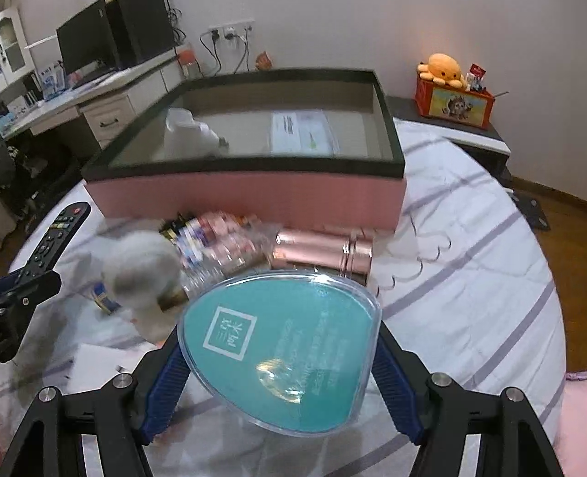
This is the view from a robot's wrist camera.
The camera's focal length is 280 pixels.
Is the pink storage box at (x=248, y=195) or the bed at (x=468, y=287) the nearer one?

bed

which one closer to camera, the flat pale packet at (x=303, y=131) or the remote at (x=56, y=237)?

remote

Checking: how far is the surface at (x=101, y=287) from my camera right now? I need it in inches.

6.6

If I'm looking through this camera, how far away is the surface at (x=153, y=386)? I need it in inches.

2.7

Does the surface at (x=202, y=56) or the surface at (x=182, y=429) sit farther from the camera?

surface at (x=202, y=56)

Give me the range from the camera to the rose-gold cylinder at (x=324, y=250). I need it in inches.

5.8

